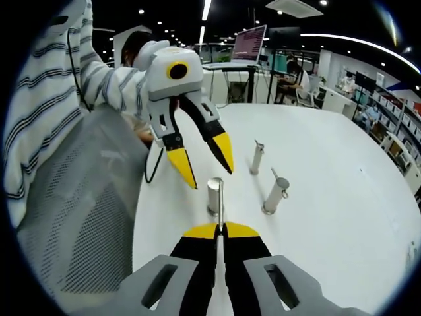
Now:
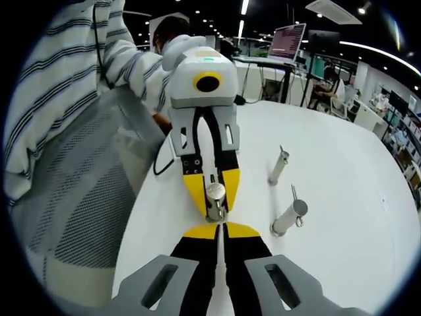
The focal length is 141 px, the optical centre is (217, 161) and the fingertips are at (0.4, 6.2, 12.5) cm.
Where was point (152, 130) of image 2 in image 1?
[136, 144]
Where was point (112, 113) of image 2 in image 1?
[97, 133]
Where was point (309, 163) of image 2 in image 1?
[284, 150]
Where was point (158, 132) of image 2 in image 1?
[141, 146]
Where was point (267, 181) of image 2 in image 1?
[249, 172]
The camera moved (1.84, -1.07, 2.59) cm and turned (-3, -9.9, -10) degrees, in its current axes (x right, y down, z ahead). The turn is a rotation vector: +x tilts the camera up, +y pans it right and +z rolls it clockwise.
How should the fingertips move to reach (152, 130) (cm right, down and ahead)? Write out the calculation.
Match in image 1: (136, 144)
Lens distortion: too large to triangulate
Depth ≈ 28.5 cm
Right of the camera ≈ -14.3 cm
Down from the camera ≈ -7.0 cm
Offset = (right, down, depth) − fingertips = (-14.3, -7.0, 28.5) − (0.4, 6.2, 12.5) = (-14.7, -13.2, 16.0) cm
Between the fingers? no
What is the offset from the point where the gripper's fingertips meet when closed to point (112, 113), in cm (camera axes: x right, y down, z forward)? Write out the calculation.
Match in image 1: (97, 133)
Lens distortion: too large to triangulate
Depth ≈ 19.7 cm
Right of the camera ≈ -19.5 cm
Down from the camera ≈ -8.9 cm
Offset = (right, down, depth) − fingertips = (-19.5, -8.9, 19.7) − (0.4, 6.2, 12.5) = (-19.9, -15.1, 7.2) cm
Between the fingers? no
